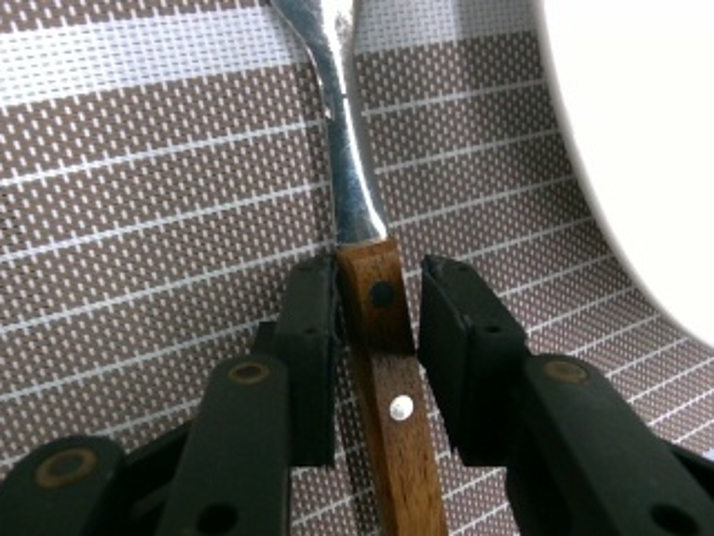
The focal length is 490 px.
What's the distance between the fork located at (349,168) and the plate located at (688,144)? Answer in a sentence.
It's about 95 millimetres.
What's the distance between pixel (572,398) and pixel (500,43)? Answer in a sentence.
It's about 86 millimetres.
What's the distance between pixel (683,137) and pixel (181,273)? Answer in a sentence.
It's about 131 millimetres.
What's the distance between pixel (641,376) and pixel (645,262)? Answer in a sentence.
It's about 81 millimetres.
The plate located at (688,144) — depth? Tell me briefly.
Depth: 132 millimetres.
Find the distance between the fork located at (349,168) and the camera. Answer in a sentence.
It's roughly 101 millimetres from the lens.
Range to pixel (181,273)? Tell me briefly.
95 millimetres, roughly.
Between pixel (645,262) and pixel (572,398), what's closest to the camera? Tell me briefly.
Pixel (572,398).
